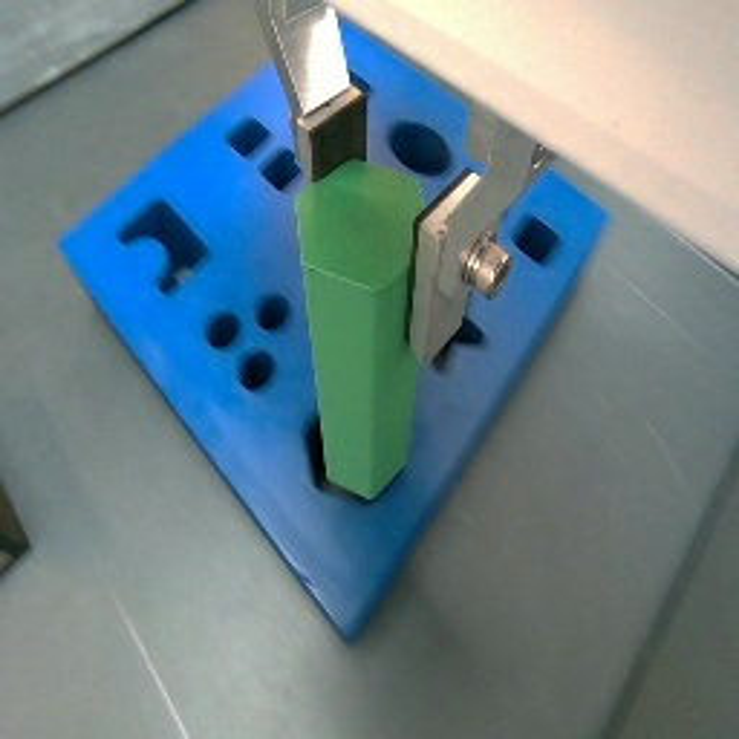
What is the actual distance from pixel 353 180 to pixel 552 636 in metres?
0.197

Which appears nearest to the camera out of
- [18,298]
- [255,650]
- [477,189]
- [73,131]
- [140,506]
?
[477,189]

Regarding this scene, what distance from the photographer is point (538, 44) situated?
0.200 ft

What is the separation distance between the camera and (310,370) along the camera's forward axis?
0.224 m

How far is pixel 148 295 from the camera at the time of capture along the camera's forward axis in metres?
0.240

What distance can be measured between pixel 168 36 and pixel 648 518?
0.470 metres

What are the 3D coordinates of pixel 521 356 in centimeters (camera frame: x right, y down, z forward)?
(8.1, -0.5, 22.7)

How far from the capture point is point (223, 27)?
411 millimetres

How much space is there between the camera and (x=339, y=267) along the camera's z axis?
4.54 inches

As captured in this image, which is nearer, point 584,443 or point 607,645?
point 607,645

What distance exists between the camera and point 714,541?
0.235m

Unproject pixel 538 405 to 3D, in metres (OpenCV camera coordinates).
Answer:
(0.107, 0.016, 0.272)

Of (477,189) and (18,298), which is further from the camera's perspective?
(18,298)

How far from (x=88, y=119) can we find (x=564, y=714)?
45.1cm

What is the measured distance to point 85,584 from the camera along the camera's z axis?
0.234 m

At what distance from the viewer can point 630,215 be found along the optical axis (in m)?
0.328

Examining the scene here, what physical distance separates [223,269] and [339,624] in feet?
0.494

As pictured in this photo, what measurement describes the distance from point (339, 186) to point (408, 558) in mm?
156

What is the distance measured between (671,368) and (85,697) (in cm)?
35.6

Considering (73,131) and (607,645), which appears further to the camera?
(73,131)

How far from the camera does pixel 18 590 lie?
0.233m

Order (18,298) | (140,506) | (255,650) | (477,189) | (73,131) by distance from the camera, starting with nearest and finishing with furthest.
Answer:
(477,189), (255,650), (140,506), (18,298), (73,131)

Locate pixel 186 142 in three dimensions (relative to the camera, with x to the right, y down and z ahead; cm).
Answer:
(-11.1, -10.8, 28.4)
